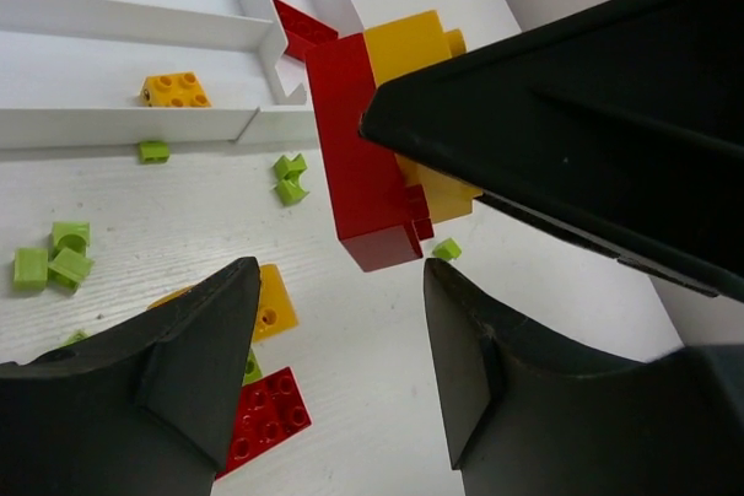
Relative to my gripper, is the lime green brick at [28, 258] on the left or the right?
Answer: Left.
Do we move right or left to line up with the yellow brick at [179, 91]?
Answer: Left.
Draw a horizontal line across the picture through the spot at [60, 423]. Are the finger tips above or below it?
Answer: Above.
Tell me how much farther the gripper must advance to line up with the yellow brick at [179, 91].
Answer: 16.6 cm.
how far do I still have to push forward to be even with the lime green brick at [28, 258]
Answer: 4.3 cm.
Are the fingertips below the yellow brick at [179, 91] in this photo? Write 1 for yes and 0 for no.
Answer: 1.
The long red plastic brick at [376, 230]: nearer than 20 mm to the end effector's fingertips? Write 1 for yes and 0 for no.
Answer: 0
